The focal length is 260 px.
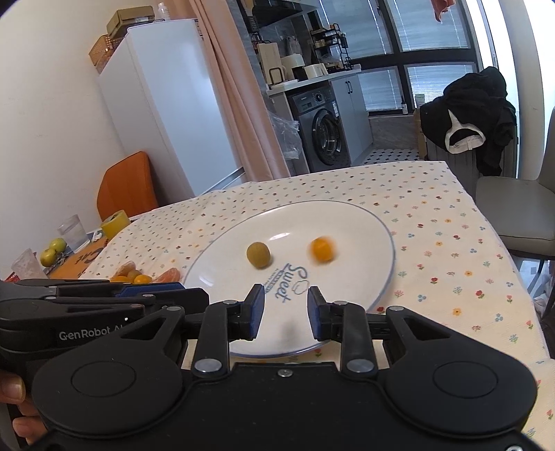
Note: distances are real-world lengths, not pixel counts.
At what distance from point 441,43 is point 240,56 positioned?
1943mm

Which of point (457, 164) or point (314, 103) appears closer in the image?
point (457, 164)

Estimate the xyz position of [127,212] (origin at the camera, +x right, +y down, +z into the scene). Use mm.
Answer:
(-823, -91, 1158)

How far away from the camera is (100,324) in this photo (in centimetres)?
8.8

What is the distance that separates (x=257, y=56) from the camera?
55.39 inches

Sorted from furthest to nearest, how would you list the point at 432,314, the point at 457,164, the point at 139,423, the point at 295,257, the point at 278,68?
the point at 278,68 → the point at 457,164 → the point at 295,257 → the point at 432,314 → the point at 139,423

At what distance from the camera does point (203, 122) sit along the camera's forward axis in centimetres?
106.5

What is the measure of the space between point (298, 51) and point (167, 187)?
6.733 feet

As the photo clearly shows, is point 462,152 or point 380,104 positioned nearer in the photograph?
point 462,152

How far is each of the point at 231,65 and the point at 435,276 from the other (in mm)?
1277

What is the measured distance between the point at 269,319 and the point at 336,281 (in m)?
0.072

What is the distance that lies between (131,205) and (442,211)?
51.36 inches

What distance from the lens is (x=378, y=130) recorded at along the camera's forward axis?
2.462 m

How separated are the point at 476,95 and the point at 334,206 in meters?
0.932

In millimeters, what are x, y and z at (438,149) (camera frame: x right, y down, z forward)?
(645, -340, 921)

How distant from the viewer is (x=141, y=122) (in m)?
0.981

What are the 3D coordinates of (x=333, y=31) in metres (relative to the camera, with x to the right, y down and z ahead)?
(0.488, -2.040, 2.059)

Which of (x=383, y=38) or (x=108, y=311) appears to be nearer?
(x=108, y=311)

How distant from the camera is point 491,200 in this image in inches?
27.86

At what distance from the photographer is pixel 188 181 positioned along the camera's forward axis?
1.045m

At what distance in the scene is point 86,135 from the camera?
3.402 ft

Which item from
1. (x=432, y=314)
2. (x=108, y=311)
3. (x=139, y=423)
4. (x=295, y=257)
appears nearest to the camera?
(x=139, y=423)

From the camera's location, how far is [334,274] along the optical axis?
0.244 m
